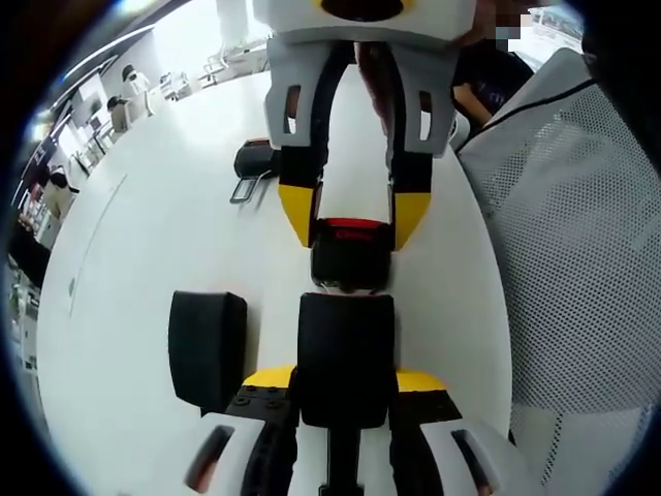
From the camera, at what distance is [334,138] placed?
0.669 feet

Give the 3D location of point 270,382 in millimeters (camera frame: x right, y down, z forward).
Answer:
(-31, 52, 82)

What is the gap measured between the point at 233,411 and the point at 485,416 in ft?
0.49

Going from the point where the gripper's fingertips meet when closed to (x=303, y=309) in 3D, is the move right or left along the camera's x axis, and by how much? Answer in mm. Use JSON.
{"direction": "left", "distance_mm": 22}

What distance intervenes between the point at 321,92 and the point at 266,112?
3.0 centimetres

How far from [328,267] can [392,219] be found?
0.05 meters

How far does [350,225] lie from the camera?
12.9 cm

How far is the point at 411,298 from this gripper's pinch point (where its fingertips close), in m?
0.06

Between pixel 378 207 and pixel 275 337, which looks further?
pixel 378 207

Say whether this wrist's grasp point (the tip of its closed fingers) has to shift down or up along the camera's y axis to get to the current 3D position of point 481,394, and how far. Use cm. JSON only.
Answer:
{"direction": "down", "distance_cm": 2.8}

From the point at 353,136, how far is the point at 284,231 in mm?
135

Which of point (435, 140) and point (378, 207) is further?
point (378, 207)

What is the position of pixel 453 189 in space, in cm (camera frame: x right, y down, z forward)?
(10.4, -6.8, 17.5)

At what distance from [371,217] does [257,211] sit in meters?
0.09

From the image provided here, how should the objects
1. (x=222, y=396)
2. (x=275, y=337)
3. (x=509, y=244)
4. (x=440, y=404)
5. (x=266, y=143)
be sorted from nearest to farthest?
(x=440, y=404) < (x=222, y=396) < (x=275, y=337) < (x=509, y=244) < (x=266, y=143)

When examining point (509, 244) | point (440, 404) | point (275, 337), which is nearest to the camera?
point (440, 404)

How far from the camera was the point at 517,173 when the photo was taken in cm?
13.6

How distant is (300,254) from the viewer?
145 millimetres

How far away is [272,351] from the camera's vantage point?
11.8cm

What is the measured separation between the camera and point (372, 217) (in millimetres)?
159

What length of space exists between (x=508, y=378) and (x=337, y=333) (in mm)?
132

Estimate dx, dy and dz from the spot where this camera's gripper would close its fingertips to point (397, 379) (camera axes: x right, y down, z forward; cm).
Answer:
(2.2, -0.5, -2.8)

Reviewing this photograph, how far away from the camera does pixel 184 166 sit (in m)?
0.20

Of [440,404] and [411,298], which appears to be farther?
[411,298]

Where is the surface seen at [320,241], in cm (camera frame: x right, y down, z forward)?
(-1.2, -1.3, 13.0)

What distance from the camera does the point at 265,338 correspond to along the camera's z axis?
0.12 meters

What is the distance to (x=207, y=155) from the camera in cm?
20.1
